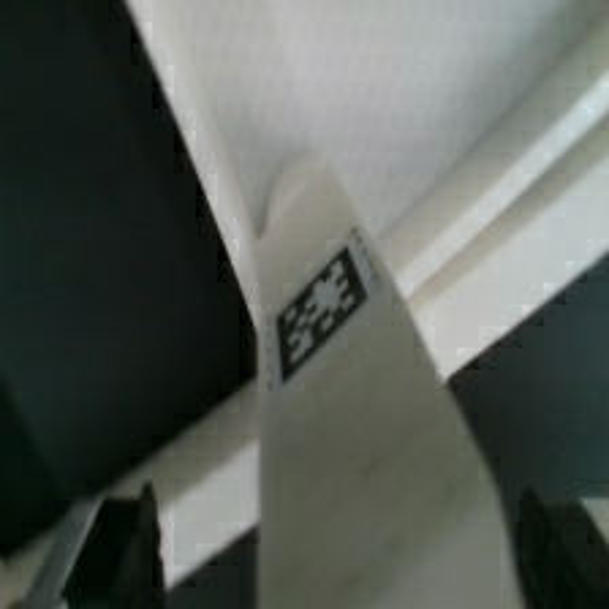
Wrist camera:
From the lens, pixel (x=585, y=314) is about 20 centimeters away.
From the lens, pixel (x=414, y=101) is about 17 centimeters away.
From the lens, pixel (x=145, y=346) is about 18 centimeters away.
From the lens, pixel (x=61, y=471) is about 19 centimeters away.
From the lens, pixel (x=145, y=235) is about 17 centimeters away.
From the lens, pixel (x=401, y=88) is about 17 centimeters away.
